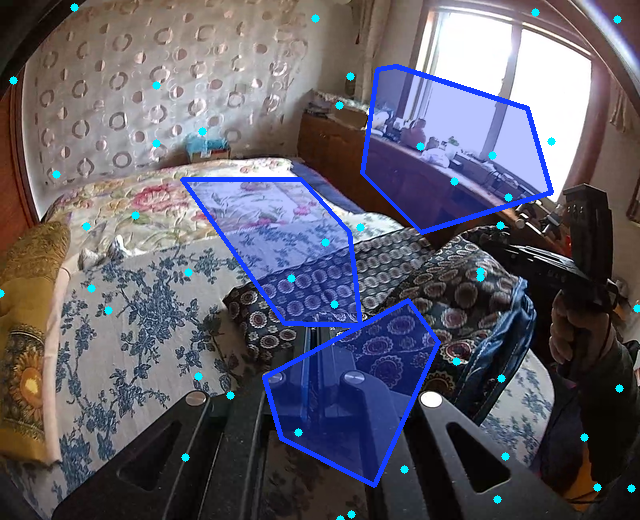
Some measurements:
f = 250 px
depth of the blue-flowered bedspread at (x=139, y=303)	0.209 m
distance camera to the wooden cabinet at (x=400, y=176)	1.356 m
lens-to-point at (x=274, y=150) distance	1.875 m
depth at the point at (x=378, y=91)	1.570 m
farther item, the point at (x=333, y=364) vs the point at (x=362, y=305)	the point at (x=362, y=305)
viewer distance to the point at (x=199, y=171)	1.045 m
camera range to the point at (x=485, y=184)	1.192 m
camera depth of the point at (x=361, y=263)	0.278 m
